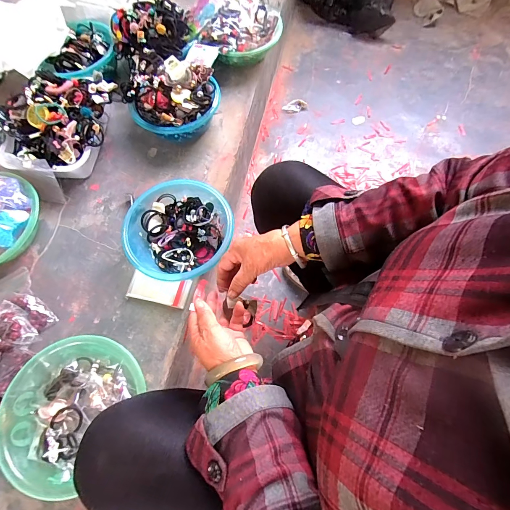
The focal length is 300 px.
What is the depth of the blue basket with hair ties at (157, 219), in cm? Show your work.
Edges: (121, 230), (234, 230)
Actual span ≈ 24.6 cm
Span in pixels = 234 − 121 = 113 px
Depth = focal length × actual span / span in pixels = 300 × 24.6 / 113 = 65.3 cm
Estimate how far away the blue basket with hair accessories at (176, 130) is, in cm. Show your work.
Edges: (133, 120), (221, 91)
Actual span ≈ 23.6 cm
Span in pixels = √((221 − 133)² + (120 − 91)²) = 93 px
Depth = focal length × actual span / span in pixels = 300 × 23.6 / 93 = 76.1 cm
